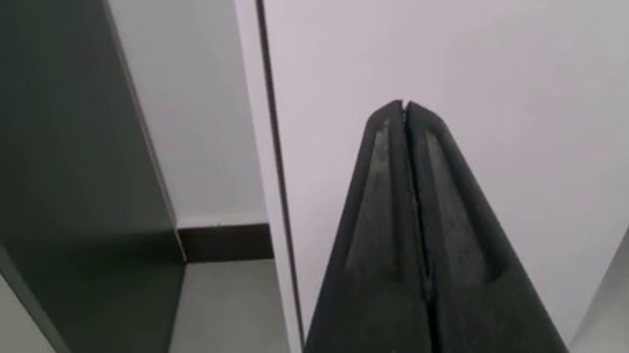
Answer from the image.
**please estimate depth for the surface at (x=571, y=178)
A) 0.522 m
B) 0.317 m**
B

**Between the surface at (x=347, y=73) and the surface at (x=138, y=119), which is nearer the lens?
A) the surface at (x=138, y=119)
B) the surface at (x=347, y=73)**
B

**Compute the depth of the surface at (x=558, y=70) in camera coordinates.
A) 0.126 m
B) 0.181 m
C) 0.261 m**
C

